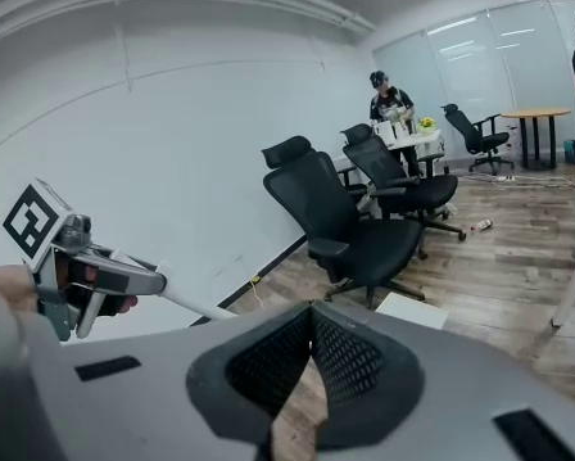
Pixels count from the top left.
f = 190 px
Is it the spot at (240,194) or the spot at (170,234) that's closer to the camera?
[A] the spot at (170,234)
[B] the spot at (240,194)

A

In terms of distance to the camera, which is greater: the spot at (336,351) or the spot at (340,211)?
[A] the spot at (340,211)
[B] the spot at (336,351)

A

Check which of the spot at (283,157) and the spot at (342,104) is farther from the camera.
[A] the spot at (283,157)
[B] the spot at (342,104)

B

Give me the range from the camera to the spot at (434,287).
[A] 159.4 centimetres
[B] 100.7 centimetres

B

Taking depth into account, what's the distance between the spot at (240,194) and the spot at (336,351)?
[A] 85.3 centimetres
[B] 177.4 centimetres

B

